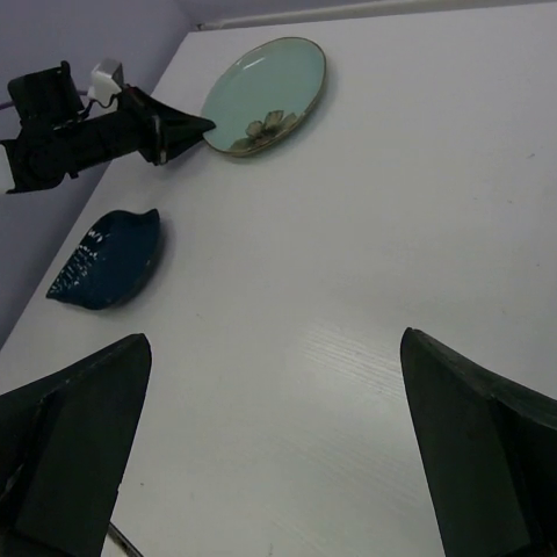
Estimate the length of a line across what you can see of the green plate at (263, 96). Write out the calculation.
Real span ≈ 20.1 cm
Edges: (208, 144), (321, 48)
Apparent span = √((321 - 208)² + (144 - 48)²) = 148 px
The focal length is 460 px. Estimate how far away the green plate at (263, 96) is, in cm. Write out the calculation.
Depth = focal length · real span / apparent span = 460 · 20.1 / 148 = 62.5 cm
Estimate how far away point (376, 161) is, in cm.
50.5
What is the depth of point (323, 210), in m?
0.514
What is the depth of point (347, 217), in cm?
49.4
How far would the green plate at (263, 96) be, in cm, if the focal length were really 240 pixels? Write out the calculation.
Depth = focal length · real span / apparent span = 240 · 20.1 / 148 = 32.6 cm
